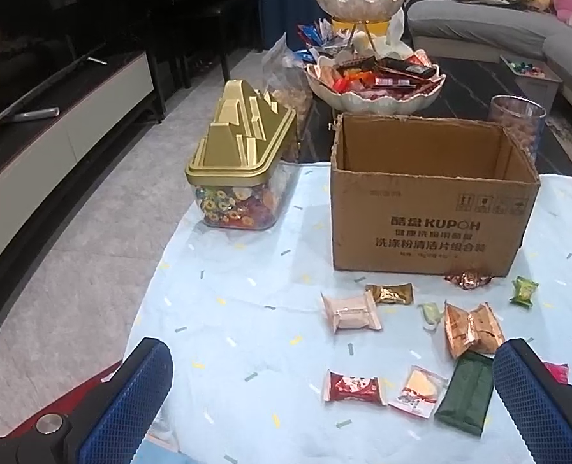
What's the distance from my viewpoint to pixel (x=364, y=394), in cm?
35.7
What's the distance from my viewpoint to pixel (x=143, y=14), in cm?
160.0
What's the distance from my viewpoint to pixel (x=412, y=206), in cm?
40.5
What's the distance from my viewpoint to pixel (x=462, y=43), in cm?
176.0
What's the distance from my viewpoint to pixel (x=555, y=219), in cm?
51.9
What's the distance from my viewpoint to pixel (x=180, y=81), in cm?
221.4
